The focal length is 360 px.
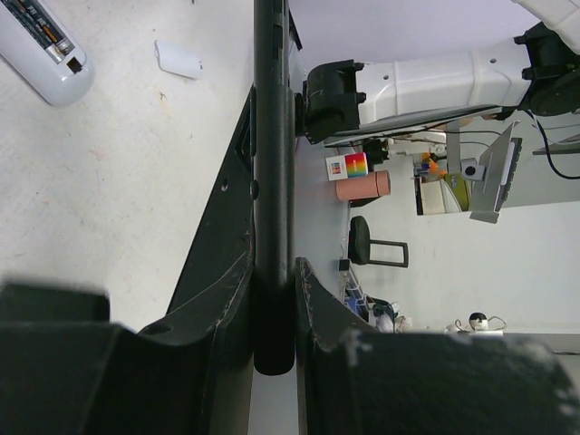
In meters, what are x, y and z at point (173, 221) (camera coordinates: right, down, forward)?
(-0.105, 0.000, 0.326)

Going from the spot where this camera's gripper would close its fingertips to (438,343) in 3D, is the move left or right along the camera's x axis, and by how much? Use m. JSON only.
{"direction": "right", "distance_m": 0.019}

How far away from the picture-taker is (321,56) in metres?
0.75

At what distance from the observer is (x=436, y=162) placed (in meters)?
2.85

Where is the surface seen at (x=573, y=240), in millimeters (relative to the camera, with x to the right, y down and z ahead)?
(1781, 119, 2200)

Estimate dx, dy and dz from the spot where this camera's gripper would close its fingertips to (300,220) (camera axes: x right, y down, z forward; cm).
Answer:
(2.7, -1.9, 49.2)

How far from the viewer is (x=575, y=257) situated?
215.5 centimetres

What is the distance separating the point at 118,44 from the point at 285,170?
255mm

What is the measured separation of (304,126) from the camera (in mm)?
483

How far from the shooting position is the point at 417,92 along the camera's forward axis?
16.68 inches

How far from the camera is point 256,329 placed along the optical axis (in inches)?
4.26

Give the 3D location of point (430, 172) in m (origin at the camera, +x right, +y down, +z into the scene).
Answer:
(1.132, -0.388, 2.817)

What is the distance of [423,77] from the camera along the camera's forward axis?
1.369 ft

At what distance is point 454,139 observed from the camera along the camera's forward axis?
0.84 metres

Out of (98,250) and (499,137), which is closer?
(98,250)

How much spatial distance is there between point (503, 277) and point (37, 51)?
8.370 ft

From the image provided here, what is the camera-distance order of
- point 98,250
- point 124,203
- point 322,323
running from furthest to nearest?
point 124,203 > point 98,250 > point 322,323

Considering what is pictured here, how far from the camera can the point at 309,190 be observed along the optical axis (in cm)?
71.2

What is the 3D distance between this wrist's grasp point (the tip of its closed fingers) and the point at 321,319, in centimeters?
6.9

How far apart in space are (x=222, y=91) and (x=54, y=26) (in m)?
0.23

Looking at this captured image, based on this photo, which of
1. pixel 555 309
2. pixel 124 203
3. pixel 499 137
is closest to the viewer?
pixel 124 203

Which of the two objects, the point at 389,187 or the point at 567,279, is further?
the point at 567,279

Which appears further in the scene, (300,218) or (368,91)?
(300,218)

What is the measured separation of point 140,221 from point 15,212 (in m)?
0.10

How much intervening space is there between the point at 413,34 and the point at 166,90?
0.55m

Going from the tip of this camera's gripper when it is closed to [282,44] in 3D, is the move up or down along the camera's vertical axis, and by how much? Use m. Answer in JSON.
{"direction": "up", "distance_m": 0.073}
